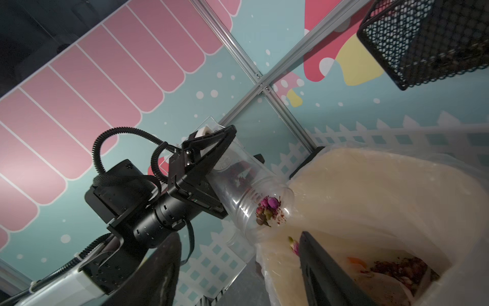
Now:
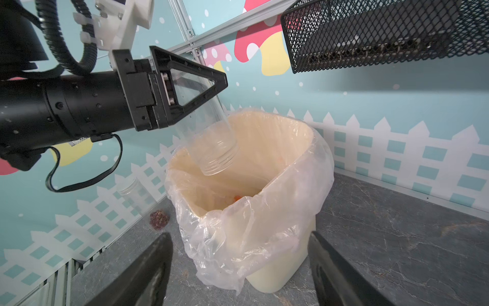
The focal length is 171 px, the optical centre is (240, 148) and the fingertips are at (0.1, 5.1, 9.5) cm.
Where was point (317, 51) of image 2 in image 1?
[446, 50]
